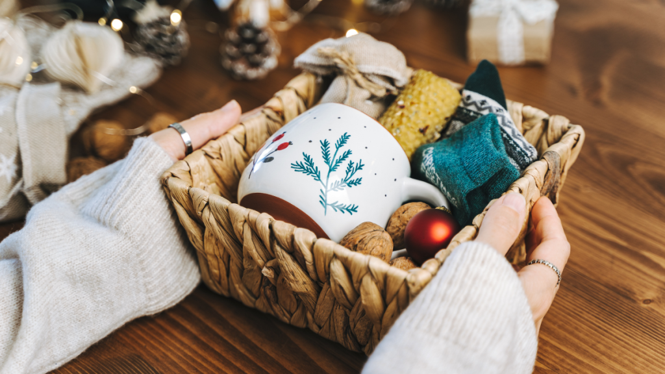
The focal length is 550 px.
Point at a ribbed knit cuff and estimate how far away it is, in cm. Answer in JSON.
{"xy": [150, 225], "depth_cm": 37.6}
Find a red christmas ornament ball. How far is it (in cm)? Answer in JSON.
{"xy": [430, 234], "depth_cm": 34.5}
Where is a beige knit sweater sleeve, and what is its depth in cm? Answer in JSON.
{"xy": [464, 321], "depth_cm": 28.4}
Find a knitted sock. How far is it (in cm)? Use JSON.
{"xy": [467, 166], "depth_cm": 37.7}
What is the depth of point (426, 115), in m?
0.427
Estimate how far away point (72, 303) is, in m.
0.357
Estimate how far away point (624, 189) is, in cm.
47.2
